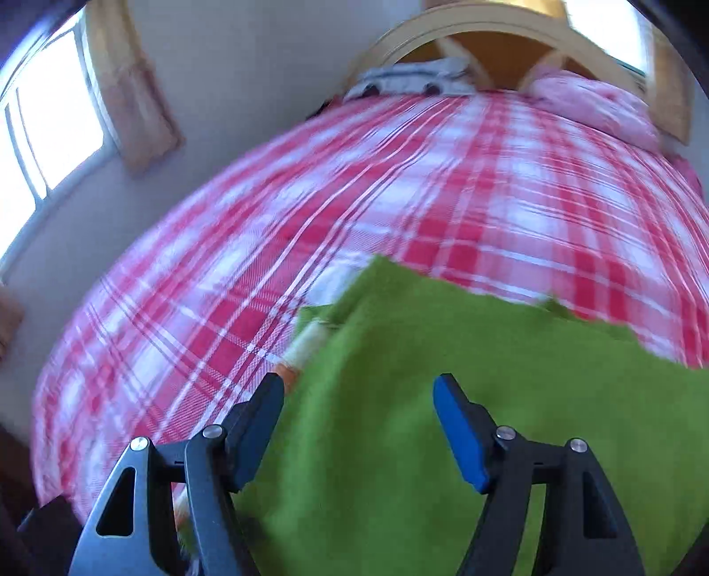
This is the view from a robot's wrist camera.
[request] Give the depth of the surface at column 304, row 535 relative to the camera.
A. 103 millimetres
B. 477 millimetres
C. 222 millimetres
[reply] A
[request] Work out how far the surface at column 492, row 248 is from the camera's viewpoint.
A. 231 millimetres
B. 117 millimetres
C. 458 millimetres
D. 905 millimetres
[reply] A
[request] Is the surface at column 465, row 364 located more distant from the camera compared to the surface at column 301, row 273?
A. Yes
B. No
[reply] B
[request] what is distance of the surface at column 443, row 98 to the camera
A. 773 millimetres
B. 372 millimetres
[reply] A
